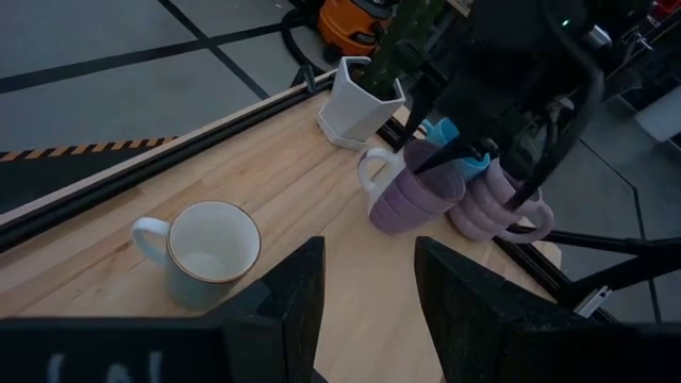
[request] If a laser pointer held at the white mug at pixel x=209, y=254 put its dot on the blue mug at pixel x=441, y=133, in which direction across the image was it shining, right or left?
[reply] right
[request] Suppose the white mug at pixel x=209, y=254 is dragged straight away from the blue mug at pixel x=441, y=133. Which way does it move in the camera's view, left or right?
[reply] left
